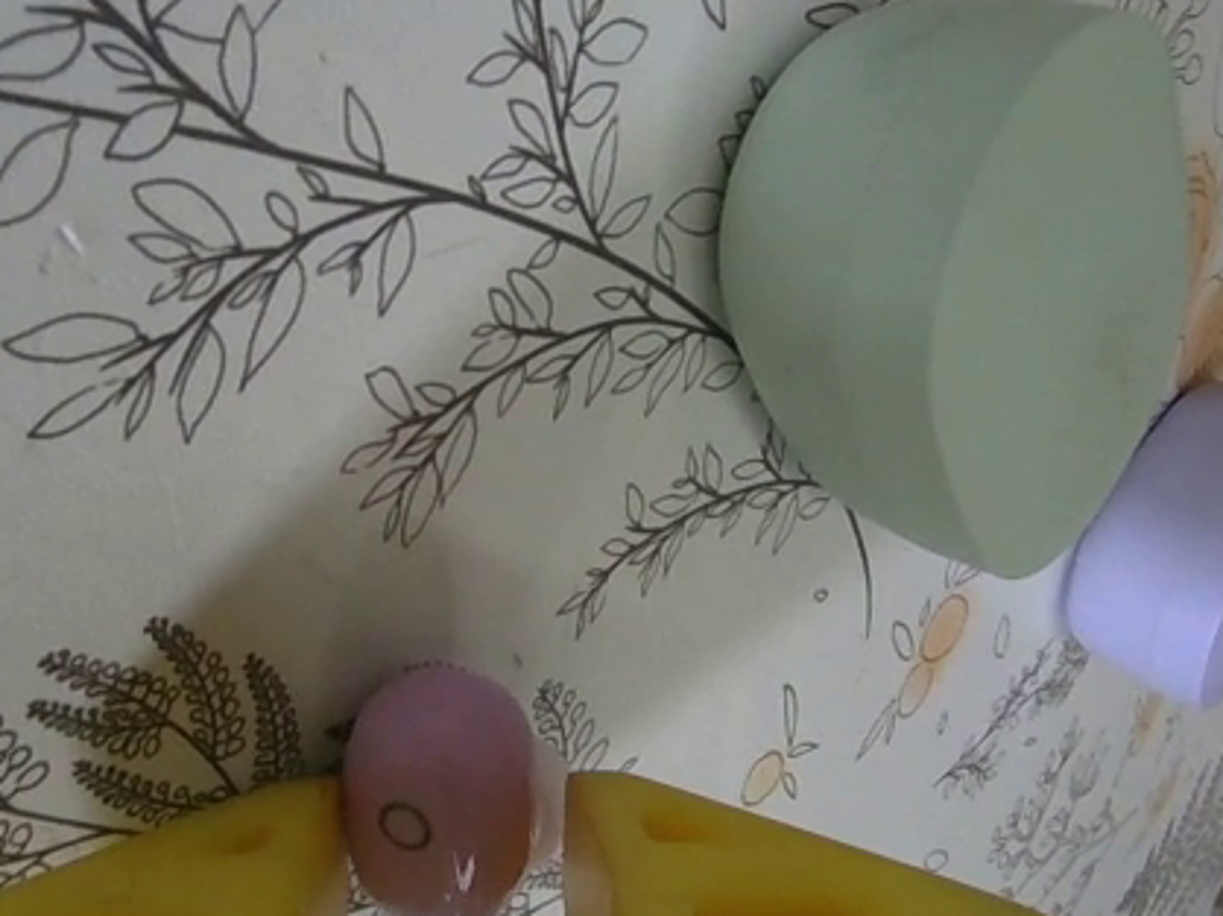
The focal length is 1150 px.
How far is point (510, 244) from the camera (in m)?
0.087
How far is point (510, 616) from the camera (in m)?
0.102
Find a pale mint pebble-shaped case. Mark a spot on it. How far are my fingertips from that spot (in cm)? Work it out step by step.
Where the fingertips would meet: at (458, 832), depth ~ 9.3 cm
Pale mint pebble-shaped case: at (952, 215), depth ~ 8.0 cm
Ahead = object depth - fingertip depth = 8.0 - 9.3 = -1.3 cm
Right of the fingertips ~ 3.5 cm
Down from the fingertips ~ -4.8 cm
Total distance = sqrt(ahead**2 + right**2 + down**2) = sqrt((-1.3)**2 + 3.5**2 + (-4.8)**2) = 6.1 cm
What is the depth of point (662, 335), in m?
0.102
